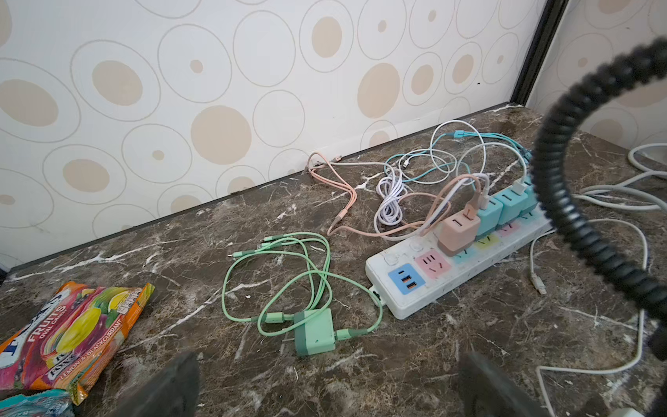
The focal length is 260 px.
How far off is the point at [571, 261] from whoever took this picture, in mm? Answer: 363 mm
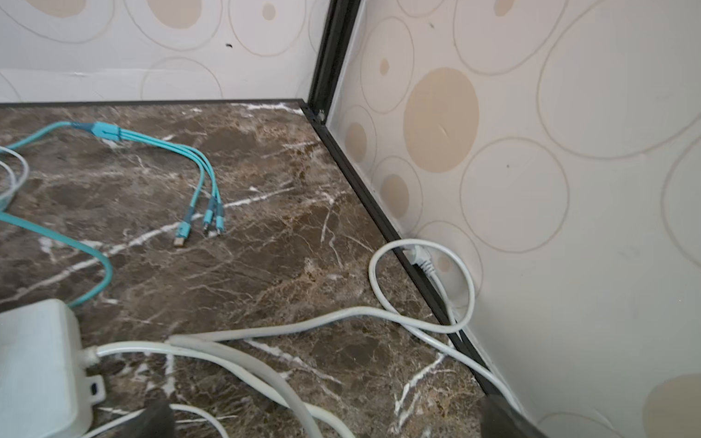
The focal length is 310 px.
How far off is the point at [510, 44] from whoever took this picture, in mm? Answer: 290 mm
